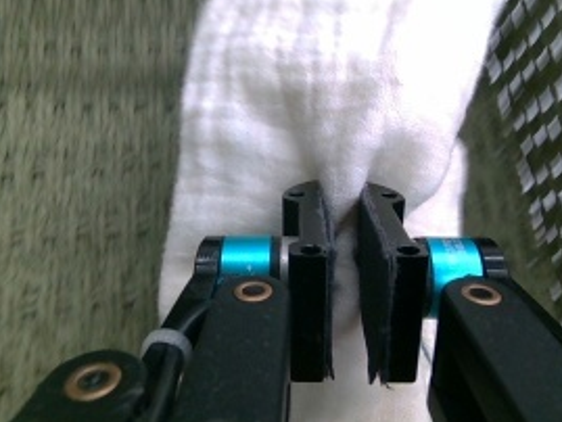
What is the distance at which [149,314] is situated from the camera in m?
0.154

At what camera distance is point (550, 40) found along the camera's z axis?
0.169 metres

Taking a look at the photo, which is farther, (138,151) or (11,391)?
(138,151)

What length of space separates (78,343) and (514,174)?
0.181 metres

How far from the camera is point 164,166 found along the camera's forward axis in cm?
17.1

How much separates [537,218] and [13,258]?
0.197 metres

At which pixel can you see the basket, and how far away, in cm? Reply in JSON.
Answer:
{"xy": [9, 159], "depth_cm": 16.4}

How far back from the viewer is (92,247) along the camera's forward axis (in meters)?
0.158

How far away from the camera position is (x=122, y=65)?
0.597ft

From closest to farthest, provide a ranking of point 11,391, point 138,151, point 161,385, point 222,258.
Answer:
point 161,385 → point 222,258 → point 11,391 → point 138,151

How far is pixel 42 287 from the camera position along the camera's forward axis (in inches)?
5.98

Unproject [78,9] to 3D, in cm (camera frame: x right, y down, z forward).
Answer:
(-8.4, -8.3, 18.7)

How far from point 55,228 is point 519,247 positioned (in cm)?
17.5

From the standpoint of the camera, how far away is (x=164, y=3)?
0.194 meters

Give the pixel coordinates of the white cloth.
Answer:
(322, 76)

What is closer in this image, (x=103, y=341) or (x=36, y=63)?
(x=103, y=341)

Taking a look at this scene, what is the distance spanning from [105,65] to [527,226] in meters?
0.183

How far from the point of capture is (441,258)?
0.081m

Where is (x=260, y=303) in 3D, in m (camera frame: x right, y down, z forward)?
(-0.003, 0.014, 0.069)
